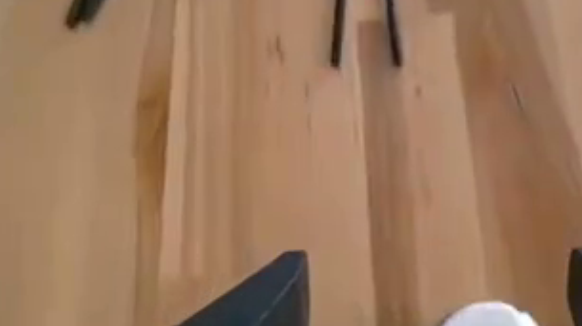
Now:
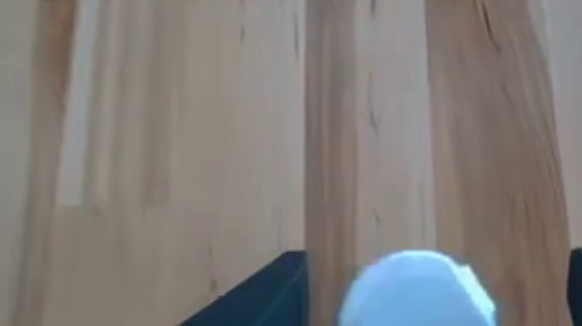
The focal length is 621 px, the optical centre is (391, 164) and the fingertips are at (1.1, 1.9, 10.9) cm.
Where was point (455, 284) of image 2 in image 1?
out of view
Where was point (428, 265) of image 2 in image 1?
[495, 314]
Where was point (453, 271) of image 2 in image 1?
[515, 317]
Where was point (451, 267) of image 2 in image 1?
[513, 314]
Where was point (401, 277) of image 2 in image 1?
[474, 324]
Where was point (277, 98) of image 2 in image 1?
[343, 177]
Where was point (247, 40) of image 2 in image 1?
[313, 130]
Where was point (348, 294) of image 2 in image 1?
out of view
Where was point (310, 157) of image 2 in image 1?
[374, 226]
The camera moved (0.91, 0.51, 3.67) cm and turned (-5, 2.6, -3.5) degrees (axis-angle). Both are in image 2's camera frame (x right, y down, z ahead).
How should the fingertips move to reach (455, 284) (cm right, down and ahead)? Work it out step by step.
Same point in image 1: out of view, so can't triangulate
Depth: about 10.6 cm
Right of the camera = (x - centre x) * depth / focal length = (455 - 391) * 10.6 / 621 = 1.1 cm
Down from the camera = (y - centre y) * depth / focal length = (284 - 164) * 10.6 / 621 = 2.0 cm
From the fingertips = (right, down, depth) - fingertips = (1.1, 2.0, 10.6) - (1.1, 1.9, 10.9) = (0.0, 0.1, -0.3) cm
Between the fingers? yes
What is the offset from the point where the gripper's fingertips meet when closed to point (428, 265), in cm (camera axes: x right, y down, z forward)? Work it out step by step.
Same point in image 1: (495, 314)
Lens distortion: small
Corrected for the turn = (495, 314) rotated by (5, -2.6, 3.5) degrees = (457, 262)
Parallax in x = 457 - 428 = 29 px
Pixels from centre = 457 - 391 = 66 px
Depth = (focal length * move right - pixels from centre * move ahead) / parallax = (621 * 0.91 - 66 * 3.67) / 29 = (565.11 - 242.22) / 29 = 322.89 / 29 = 11.1 cm
Right of the camera = (x - centre x) * depth / focal length = (428 - 391) * 11.1 / 621 = 0.7 cm
Down from the camera = (y - centre y) * depth / focal length = (265 - 164) * 11.1 / 621 = 1.8 cm
From the fingertips = (right, down, depth) - fingertips = (0.7, 1.8, 11.1) - (1.1, 1.9, 10.9) = (-0.4, -0.1, 0.2) cm
Between the fingers? yes
